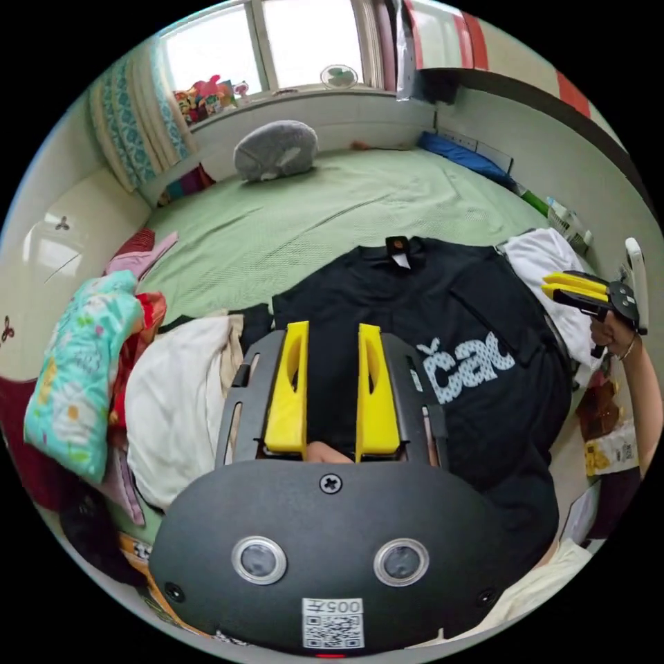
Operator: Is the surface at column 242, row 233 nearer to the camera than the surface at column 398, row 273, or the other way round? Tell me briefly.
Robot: Should be the surface at column 398, row 273.
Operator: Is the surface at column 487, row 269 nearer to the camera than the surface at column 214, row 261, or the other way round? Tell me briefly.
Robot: Should be the surface at column 487, row 269.
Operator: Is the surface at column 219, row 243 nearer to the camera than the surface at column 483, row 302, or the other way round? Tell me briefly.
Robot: Should be the surface at column 483, row 302.
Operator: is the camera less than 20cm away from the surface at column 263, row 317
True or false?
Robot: False
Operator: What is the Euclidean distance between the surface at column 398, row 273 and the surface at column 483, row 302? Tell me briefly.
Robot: Estimated: 19.3cm.
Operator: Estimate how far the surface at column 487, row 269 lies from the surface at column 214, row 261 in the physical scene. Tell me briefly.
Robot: Straight line: 73.8cm.
